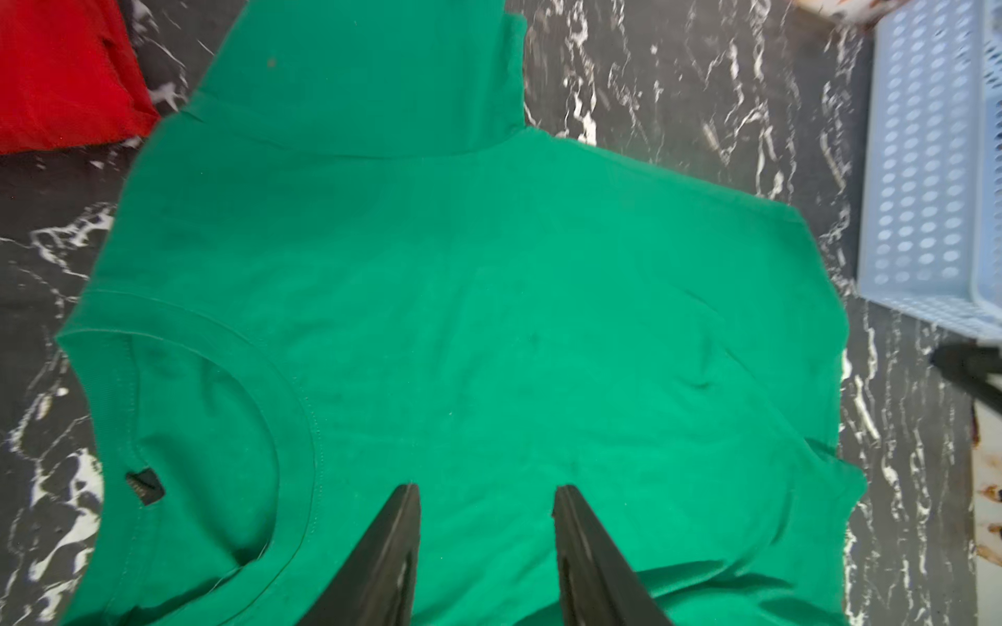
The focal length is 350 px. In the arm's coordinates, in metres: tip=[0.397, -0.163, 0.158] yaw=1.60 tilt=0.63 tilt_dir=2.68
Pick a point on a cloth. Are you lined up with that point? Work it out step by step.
Cloth: at (398, 290)
Where the gripper would land if lowered straight down: (420, 406)
Error right in the picture ≈ -0.015 m
Error up in the picture ≈ 0.069 m
Picture right, in the arm's axes = (cos(yaw), sin(yaw)) = (cos(1.60), sin(1.60)) = (-0.029, 1.000)
Picture up, in the arm's axes = (-sin(yaw), cos(yaw)) = (-1.000, -0.029)
Move = error right · picture right + error up · picture up = -0.015 · (-0.029, 1.000) + 0.069 · (-1.000, -0.029) = (-0.069, -0.017) m
New position = tip + move = (0.397, -0.163) + (-0.069, -0.017) = (0.328, -0.180) m
Length of the move = √((-0.069)² + (-0.017)²) = 0.071 m
Lined up (within 0.02 m)? 0.071 ≥ 0.02, so no
